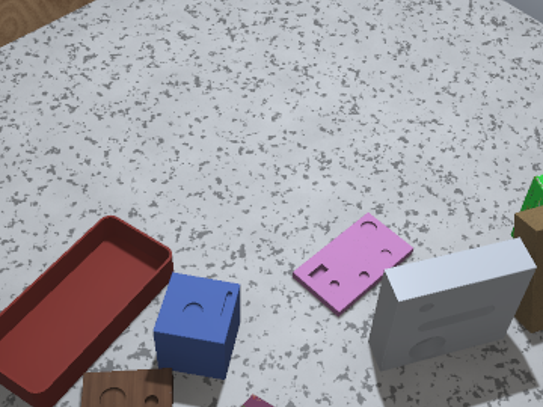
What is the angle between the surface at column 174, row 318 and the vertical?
90°
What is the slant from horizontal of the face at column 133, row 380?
0°
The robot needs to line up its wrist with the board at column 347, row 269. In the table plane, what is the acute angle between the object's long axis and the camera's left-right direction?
44°
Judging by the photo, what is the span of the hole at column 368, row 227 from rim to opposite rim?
0.02 m
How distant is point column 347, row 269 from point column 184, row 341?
0.21 m
